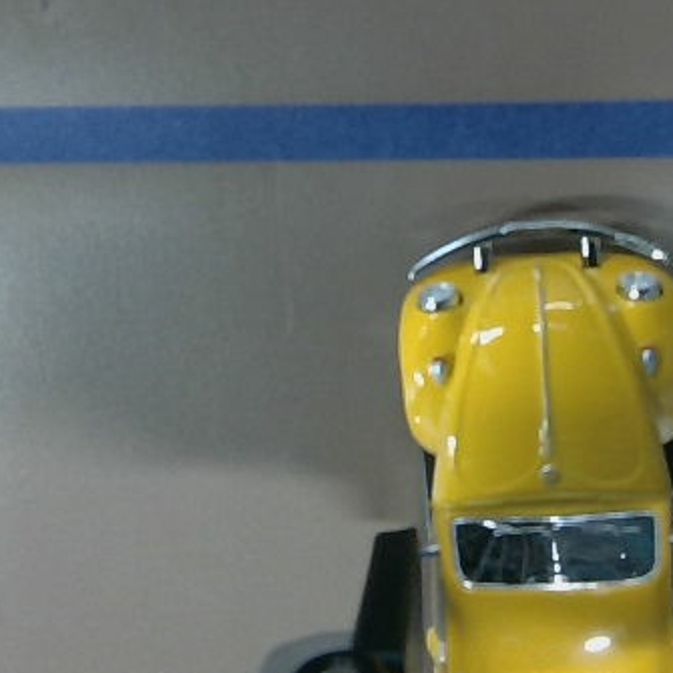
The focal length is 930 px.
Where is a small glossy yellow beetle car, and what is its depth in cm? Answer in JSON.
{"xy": [541, 412], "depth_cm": 13.9}
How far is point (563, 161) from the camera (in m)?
0.166
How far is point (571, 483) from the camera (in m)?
0.137
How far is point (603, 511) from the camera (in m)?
0.136
